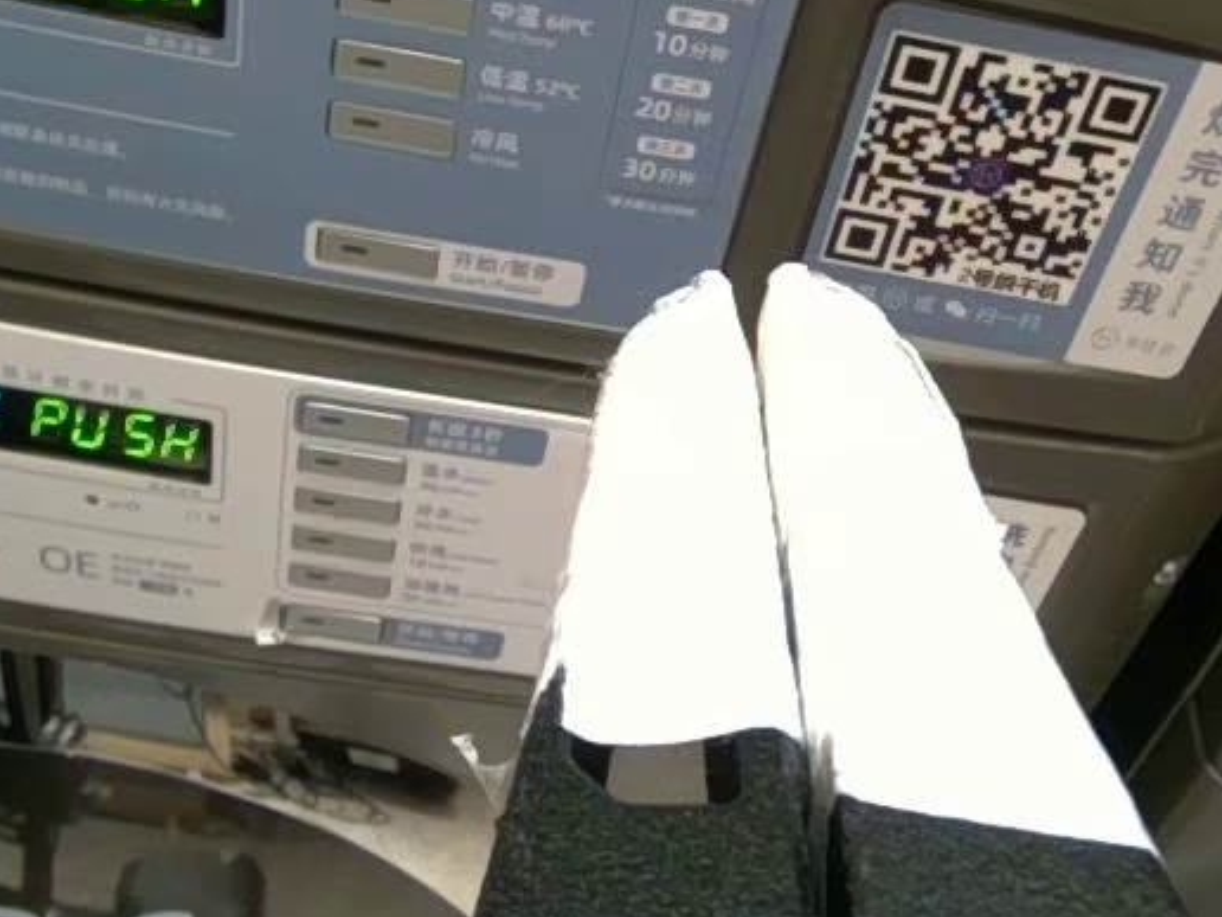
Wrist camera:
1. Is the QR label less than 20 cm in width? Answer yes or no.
Yes.
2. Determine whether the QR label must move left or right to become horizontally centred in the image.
Left.
